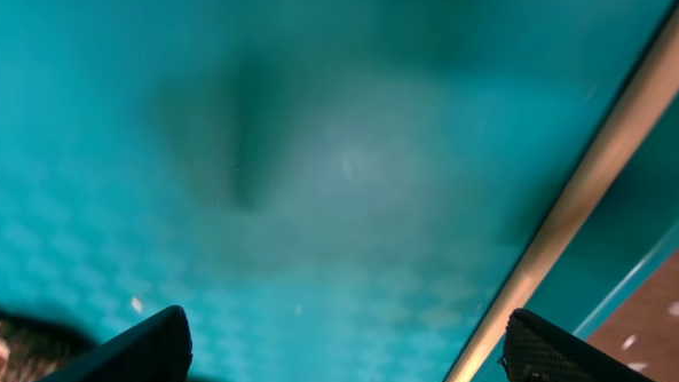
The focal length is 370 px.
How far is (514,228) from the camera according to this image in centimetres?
10.5

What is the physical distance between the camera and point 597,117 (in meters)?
0.08

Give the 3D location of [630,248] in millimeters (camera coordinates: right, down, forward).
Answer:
(81, 16, 101)

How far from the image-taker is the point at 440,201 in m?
0.10

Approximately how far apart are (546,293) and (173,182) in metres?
0.12

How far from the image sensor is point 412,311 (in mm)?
135

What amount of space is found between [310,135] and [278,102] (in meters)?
0.01

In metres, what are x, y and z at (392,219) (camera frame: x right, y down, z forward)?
(0.016, 0.008, 0.109)

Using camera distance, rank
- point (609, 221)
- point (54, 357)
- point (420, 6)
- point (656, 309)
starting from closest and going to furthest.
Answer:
point (420, 6), point (609, 221), point (656, 309), point (54, 357)

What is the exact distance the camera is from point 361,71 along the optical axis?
0.275 ft

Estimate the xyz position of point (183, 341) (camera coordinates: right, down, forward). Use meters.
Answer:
(-0.039, 0.038, 0.093)

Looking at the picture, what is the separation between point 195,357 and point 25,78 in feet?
0.46

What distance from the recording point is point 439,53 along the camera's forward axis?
0.08 m

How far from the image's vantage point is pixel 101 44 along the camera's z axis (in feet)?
0.29

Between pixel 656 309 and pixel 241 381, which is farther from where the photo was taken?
pixel 241 381

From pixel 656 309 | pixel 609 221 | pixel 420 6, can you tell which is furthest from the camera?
pixel 656 309

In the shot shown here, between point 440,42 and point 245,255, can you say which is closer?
point 440,42

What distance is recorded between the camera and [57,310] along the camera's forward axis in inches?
6.74

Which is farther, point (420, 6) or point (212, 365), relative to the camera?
point (212, 365)

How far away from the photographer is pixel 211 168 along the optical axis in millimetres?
107

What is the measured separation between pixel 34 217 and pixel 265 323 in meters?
0.09
